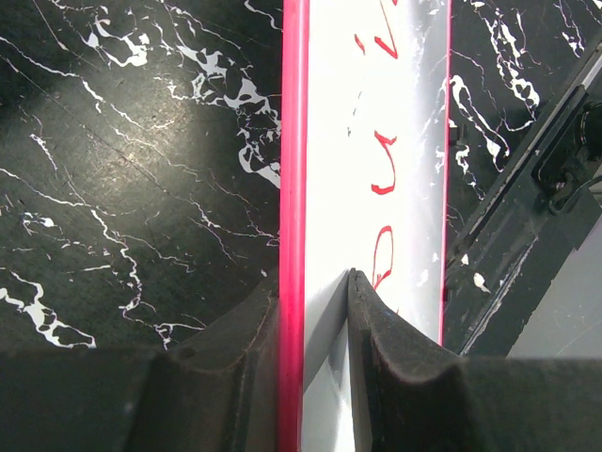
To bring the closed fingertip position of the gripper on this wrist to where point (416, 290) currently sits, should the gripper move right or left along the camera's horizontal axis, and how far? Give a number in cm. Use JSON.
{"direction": "right", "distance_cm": 6.3}

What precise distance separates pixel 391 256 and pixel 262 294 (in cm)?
10.5

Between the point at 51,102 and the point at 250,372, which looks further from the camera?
the point at 51,102

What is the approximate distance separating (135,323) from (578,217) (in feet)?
1.579

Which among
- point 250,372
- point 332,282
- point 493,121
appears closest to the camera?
point 250,372

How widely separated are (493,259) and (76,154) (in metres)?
0.391

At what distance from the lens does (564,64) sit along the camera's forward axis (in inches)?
17.34

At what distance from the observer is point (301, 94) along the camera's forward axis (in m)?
0.111

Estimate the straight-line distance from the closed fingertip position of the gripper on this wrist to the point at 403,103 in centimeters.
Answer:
11.8

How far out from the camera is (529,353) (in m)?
0.440

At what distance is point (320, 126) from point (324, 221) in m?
0.029

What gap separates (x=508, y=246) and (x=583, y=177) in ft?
0.427

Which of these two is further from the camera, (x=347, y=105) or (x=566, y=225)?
(x=566, y=225)

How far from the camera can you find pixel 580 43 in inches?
17.60

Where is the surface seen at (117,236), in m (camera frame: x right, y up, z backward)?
(-0.132, -0.008, -0.299)

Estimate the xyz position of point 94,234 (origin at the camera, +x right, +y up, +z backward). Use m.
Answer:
(-0.146, -0.006, -0.294)

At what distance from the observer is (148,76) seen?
30.1cm

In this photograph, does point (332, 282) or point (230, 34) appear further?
point (230, 34)

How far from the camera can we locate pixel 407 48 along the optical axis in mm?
216

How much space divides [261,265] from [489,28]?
33.0cm

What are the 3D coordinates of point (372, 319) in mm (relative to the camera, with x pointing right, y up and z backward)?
(17, -22, -95)

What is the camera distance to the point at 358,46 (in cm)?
15.2

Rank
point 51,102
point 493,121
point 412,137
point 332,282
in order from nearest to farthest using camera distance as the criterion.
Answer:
point 332,282, point 412,137, point 51,102, point 493,121

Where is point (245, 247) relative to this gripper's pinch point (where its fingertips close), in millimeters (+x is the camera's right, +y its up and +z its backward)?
(-50, 2, -181)

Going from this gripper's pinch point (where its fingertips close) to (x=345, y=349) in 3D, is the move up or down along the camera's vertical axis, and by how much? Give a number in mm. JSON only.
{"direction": "down", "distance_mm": 26}

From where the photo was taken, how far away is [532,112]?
1.405 ft

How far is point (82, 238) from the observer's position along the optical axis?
292mm
